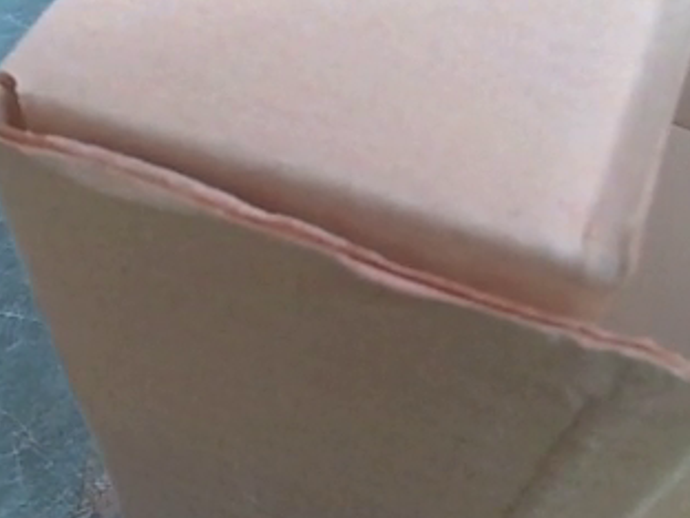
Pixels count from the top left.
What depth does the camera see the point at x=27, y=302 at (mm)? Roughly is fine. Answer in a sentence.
Seen from the camera, the point at x=27, y=302 lies at a depth of 163 millimetres.
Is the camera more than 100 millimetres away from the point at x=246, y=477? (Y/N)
N
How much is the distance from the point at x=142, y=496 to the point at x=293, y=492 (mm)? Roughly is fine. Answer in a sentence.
The point at x=142, y=496 and the point at x=293, y=492 sit about 23 millimetres from each other.
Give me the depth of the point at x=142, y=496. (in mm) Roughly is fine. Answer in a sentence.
Along the camera's viewing axis, the point at x=142, y=496 is 93 millimetres out.
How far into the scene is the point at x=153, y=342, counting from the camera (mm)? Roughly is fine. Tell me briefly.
The point at x=153, y=342 is at a depth of 68 millimetres.
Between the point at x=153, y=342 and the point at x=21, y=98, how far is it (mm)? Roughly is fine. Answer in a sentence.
The estimated distance from the point at x=153, y=342 to the point at x=21, y=98 is 22 millimetres.
